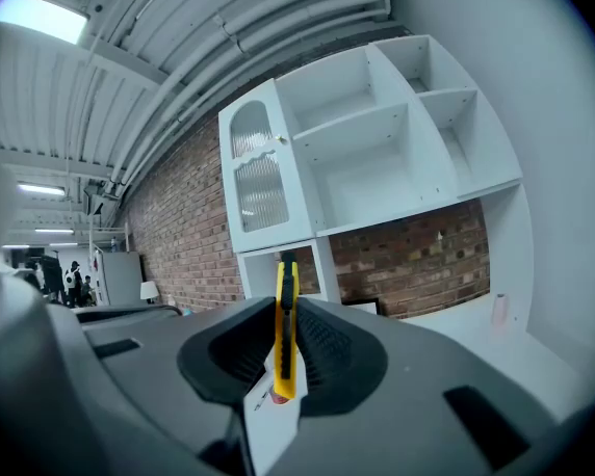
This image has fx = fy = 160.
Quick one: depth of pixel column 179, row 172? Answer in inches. It's about 45.5 inches away.
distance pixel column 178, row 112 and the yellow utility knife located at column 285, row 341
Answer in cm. approx 179.9 centimeters
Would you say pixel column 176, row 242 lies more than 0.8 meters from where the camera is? Yep
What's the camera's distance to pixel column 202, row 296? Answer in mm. Estimated at 1099 millimeters.
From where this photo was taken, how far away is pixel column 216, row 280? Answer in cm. Roughly 102.0 centimeters from the viewpoint.
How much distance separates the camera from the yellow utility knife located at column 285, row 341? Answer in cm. Roughly 11.1 centimeters from the viewpoint.
